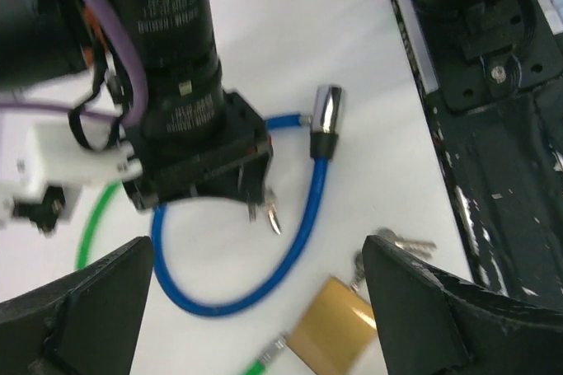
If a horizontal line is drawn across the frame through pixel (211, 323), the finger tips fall above it.
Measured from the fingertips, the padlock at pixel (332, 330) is 144 millimetres away.
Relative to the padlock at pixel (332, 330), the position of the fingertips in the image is higher.
